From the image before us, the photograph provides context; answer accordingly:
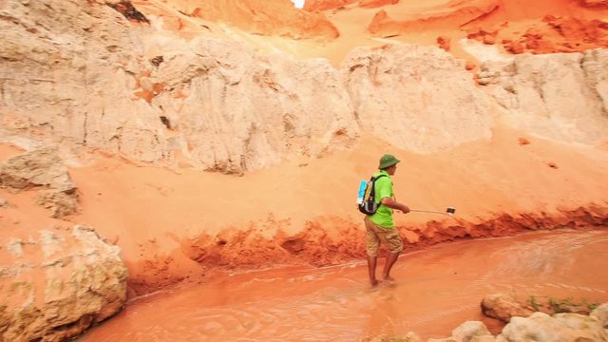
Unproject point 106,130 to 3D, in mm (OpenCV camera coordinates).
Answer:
(-2812, -576, 6102)

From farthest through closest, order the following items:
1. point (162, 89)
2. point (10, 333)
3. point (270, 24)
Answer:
1. point (270, 24)
2. point (162, 89)
3. point (10, 333)

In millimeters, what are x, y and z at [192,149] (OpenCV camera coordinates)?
(-1695, -325, 6496)

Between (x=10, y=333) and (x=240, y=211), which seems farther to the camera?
(x=240, y=211)

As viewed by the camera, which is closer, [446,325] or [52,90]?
[446,325]

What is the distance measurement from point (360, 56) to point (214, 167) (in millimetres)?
4306

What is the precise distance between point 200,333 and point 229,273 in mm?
1457

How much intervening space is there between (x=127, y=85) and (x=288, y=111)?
268 cm

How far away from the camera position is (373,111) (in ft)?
27.0

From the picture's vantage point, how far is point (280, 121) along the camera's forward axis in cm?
751

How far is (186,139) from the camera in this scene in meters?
6.56

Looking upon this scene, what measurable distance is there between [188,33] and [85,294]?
607cm

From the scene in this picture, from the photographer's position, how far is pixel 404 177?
707 cm

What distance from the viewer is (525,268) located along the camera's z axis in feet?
16.1

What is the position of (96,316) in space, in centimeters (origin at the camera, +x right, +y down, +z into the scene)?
(-195, 137, 401)

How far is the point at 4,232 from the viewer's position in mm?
3904

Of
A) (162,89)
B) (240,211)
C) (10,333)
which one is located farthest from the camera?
(162,89)

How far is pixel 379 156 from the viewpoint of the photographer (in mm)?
7457

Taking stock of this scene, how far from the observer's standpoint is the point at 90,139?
19.5ft

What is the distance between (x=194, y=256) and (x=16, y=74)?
3.54m

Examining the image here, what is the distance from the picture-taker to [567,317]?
9.97ft

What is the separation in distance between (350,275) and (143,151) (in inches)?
134

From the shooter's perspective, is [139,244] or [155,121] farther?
[155,121]
